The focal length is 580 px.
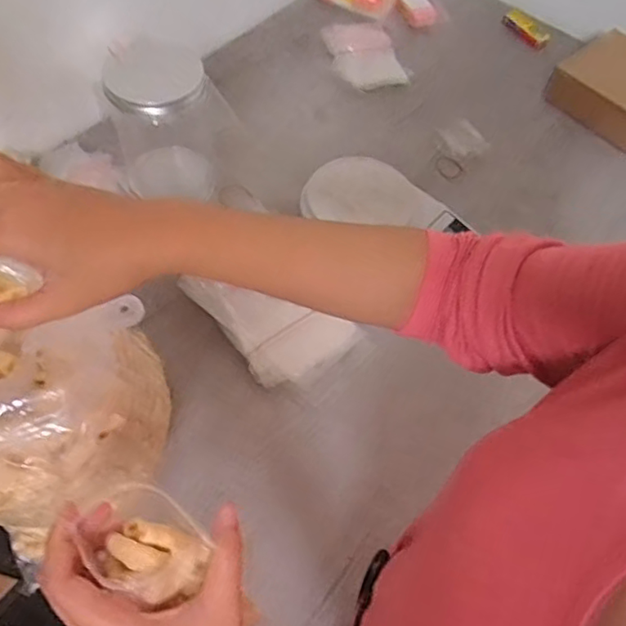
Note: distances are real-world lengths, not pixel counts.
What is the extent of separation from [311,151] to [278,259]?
54.2 cm

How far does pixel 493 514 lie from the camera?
0.292 m

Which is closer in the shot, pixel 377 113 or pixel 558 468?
pixel 558 468

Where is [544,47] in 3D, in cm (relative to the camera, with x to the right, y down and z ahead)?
(40.3, -46.1, 100.0)

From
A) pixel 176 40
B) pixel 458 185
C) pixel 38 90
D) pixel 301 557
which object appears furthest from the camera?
pixel 176 40

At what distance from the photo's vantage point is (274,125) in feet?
2.795

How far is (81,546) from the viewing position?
291 mm

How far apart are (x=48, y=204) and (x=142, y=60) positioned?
1.866ft

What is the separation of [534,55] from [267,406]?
76.9 centimetres

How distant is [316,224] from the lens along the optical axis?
0.360 m

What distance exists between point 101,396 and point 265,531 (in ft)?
0.899

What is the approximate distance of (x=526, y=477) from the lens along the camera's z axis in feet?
0.928

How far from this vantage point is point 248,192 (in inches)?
30.42

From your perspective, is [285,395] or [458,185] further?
[458,185]

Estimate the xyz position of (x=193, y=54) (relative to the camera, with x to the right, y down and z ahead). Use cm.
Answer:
(-21.2, -45.7, 101.7)

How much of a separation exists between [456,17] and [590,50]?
0.742 feet

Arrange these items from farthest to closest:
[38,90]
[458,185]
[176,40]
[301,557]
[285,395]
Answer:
[176,40]
[458,185]
[38,90]
[285,395]
[301,557]

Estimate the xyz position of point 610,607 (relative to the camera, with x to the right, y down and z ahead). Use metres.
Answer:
(0.114, 0.113, 0.220)

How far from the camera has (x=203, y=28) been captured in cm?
98.1

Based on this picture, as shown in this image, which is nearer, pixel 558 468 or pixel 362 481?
pixel 558 468

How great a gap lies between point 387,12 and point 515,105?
28.1cm

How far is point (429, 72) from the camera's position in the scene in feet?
2.991

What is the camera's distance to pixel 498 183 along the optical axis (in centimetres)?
84.9
